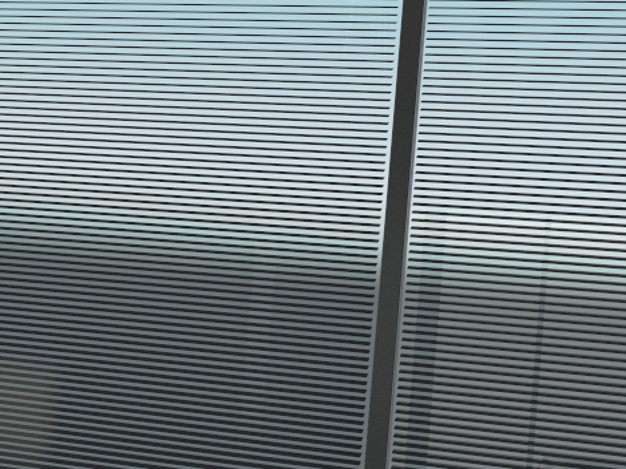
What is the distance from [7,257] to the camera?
3.00m

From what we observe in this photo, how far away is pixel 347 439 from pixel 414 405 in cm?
17

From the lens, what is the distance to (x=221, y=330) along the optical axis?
2836mm

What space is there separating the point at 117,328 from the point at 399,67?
3.11 ft

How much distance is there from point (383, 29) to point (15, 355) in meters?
1.24

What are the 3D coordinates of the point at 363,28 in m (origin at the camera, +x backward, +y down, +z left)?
(-2.83, -0.49, -0.12)

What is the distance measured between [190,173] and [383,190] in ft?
1.60

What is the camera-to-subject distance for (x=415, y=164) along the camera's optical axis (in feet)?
9.04

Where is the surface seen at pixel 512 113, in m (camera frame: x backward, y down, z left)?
(-2.70, -0.27, -0.45)

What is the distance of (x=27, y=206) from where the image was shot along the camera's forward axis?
302 cm

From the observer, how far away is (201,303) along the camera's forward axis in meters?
2.86

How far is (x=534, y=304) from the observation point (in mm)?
2665

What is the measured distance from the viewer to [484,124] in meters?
2.72

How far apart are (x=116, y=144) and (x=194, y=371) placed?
61 centimetres

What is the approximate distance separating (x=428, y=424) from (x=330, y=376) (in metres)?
0.26

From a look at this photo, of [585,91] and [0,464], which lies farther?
[0,464]

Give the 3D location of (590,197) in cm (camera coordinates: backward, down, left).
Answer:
(-265, -8, -62)

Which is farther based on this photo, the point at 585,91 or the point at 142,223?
the point at 142,223

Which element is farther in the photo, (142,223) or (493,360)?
(142,223)

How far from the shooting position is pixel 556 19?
2697mm

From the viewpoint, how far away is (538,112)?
8.83 ft
